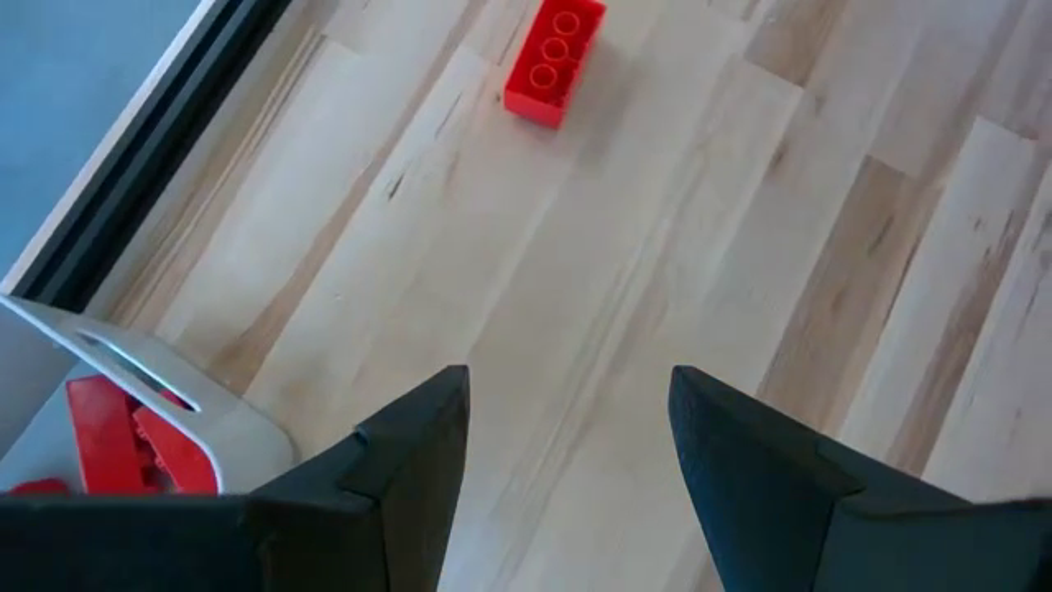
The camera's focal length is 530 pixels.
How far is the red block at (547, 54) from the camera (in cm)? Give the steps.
Real size ≈ 3.2 cm
Edge pixels: (525, 45), (583, 68)
Size in pixels = √((583 − 525)² + (68 − 45)²) = 62 px
Distance from the camera = focal length × real size / size in pixels = 530 × 3.2 / 62 = 27.4 cm
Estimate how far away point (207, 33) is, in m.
0.277
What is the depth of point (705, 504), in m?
0.090
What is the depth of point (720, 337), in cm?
27.0
